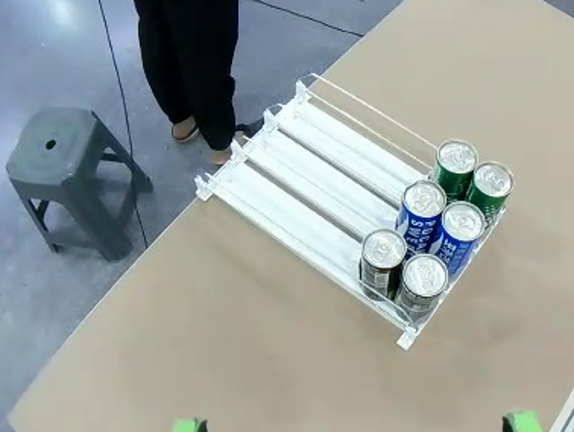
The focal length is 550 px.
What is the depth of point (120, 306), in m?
0.711
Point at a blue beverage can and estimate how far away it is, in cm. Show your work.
Pixel: (424, 198)
Edge pixels: (400, 210), (439, 222)
Size in pixels = √((439 − 400)² + (222 − 210)²) = 41 px
Actual size ≈ 4.8 cm
Distance = focal length × actual size ÷ size in pixels = 550 × 4.8 ÷ 41 = 64.4 cm
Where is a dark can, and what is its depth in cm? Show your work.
Pixel: (383, 247)
Edge pixels: (362, 257), (401, 266)
Size in pixels = √((401 − 362)² + (266 − 257)²) = 40 px
Actual size ≈ 4.5 cm
Distance = focal length × actual size ÷ size in pixels = 550 × 4.5 ÷ 40 = 61.9 cm
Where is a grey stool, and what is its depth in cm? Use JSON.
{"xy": [59, 151], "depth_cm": 135.3}
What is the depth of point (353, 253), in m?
0.752
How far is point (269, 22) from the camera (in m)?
2.161
